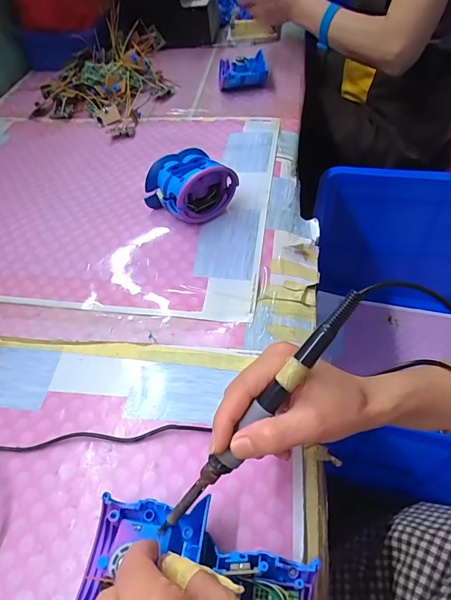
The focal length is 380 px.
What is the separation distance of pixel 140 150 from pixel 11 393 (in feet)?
1.305

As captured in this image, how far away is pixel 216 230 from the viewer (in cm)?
46.8

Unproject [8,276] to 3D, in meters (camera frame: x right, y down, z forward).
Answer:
(-0.265, -0.029, 0.469)

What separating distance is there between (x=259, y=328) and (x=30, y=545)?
26.9 centimetres

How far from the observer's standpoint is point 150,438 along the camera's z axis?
0.340 metres

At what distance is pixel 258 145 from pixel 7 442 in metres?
0.503

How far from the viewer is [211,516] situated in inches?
11.97

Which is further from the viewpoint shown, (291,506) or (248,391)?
(291,506)

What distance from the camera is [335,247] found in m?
0.868

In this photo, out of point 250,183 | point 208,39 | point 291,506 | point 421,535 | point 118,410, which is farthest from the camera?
point 208,39

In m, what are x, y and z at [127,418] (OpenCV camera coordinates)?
(-0.090, 0.109, 0.355)

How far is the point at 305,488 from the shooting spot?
31.2 centimetres

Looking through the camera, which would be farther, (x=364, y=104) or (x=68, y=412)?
(x=364, y=104)

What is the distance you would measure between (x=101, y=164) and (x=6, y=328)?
0.966ft

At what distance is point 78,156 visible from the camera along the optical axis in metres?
0.614

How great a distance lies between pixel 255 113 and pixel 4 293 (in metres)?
0.478

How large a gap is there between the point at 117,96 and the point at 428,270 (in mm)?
743

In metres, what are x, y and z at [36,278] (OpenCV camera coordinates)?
(-0.227, -0.026, 0.463)

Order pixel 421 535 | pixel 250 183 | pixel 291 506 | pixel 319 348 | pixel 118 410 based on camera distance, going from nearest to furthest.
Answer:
pixel 319 348, pixel 291 506, pixel 118 410, pixel 421 535, pixel 250 183

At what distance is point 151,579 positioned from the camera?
0.187m

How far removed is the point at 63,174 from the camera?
58.4 cm

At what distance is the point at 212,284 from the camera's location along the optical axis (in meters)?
0.439
